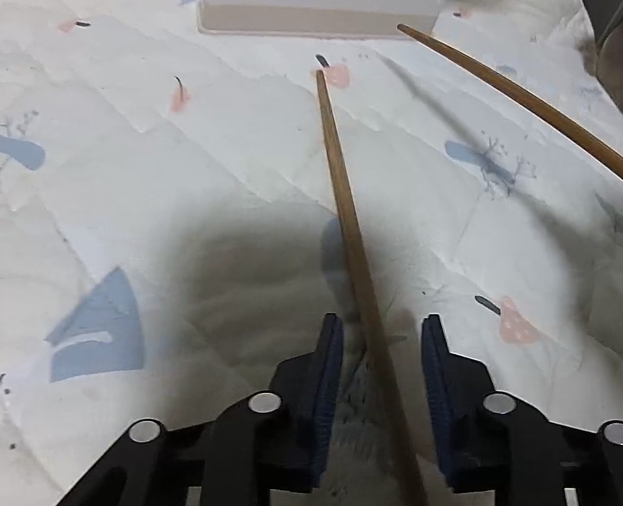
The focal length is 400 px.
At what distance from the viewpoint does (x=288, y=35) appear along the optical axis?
250 millimetres

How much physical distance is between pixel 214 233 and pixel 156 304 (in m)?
0.037

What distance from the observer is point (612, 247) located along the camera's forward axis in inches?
7.38

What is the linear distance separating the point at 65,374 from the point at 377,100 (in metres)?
0.210

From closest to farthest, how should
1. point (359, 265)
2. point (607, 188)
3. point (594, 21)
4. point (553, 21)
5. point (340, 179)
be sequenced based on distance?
point (359, 265) < point (340, 179) < point (607, 188) < point (553, 21) < point (594, 21)

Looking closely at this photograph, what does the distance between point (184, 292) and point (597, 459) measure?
13.4 cm

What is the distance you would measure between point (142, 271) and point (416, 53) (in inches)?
9.68

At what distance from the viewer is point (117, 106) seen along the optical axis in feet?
0.615

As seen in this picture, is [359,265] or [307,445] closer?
[307,445]

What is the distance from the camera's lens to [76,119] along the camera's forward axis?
0.584ft

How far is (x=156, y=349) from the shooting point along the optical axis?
12.8cm

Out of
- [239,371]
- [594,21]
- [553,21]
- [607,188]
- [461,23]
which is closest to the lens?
[239,371]

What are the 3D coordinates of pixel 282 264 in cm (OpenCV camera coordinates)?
(-1.1, 0.4, 15.3)

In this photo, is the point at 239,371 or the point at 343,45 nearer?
the point at 239,371

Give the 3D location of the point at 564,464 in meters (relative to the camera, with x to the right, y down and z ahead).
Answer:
(0.047, 0.043, 0.058)

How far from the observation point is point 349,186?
0.575 feet

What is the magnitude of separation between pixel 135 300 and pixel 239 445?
0.086 m

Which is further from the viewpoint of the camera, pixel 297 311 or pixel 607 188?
pixel 607 188

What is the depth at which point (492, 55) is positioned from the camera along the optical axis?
299 mm

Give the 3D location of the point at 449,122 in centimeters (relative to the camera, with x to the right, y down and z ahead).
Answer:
(8.3, -8.0, 22.4)

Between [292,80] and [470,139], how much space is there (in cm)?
11.2

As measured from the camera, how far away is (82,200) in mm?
154

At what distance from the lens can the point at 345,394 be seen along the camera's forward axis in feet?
0.422
